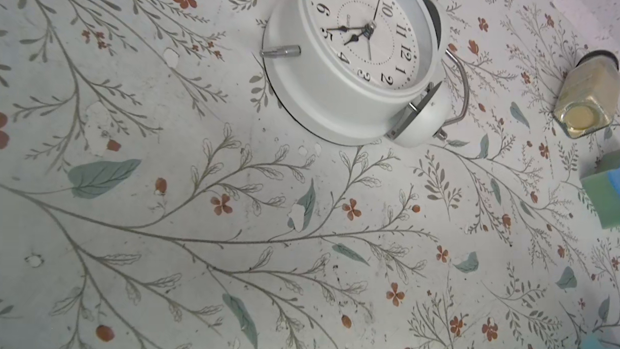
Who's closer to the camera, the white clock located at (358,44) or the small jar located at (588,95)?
the white clock
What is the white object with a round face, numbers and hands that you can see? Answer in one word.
Clock
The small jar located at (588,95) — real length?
approximately 10.7cm
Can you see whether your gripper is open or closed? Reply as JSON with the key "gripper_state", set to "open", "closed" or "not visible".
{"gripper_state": "not visible"}
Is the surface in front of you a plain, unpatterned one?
No, it is covered in a pattern of leaves, branches and small flowers.
